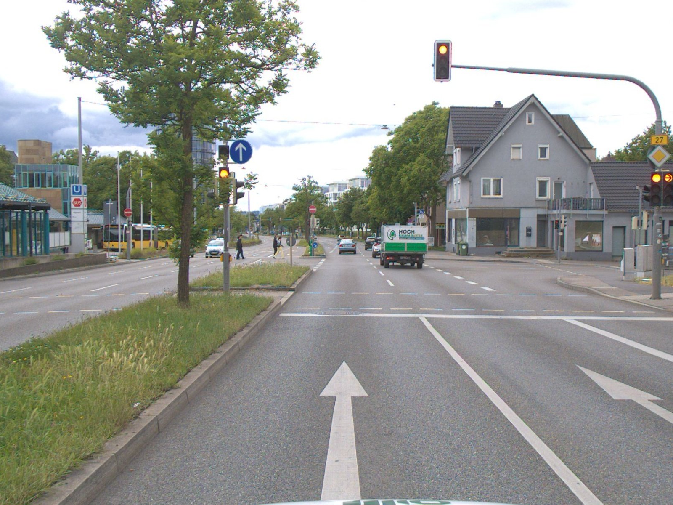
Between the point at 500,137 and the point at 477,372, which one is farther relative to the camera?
the point at 500,137

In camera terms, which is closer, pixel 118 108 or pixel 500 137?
pixel 118 108

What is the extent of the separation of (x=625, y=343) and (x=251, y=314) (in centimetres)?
622

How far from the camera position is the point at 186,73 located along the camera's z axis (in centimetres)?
1046

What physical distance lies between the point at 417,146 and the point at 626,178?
23595 mm

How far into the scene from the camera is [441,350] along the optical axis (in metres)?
9.70

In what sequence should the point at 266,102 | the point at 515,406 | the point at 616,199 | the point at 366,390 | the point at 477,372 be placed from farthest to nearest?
the point at 616,199 → the point at 266,102 → the point at 477,372 → the point at 366,390 → the point at 515,406

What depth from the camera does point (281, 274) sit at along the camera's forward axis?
2066 centimetres

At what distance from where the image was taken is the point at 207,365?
308 inches

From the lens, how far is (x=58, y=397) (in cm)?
550

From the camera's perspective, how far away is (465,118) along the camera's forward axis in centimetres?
5713

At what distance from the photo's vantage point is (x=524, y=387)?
7.24m

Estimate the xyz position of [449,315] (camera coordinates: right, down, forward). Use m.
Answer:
(2.34, 1.25, 14.08)

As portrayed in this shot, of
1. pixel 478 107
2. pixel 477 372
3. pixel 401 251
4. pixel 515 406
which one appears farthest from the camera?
pixel 478 107

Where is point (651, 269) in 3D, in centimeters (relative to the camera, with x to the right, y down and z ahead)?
(1379, 70, 2923)

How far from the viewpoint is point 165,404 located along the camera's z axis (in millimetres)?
5960

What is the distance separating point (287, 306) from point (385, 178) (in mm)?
56178

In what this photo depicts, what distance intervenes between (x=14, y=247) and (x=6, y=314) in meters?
20.6

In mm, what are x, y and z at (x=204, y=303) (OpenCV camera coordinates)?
(-2460, 898, 12766)

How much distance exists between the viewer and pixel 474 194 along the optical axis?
174 feet

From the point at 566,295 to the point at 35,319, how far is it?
13937 millimetres

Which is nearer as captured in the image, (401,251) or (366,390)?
(366,390)

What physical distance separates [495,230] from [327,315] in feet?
158
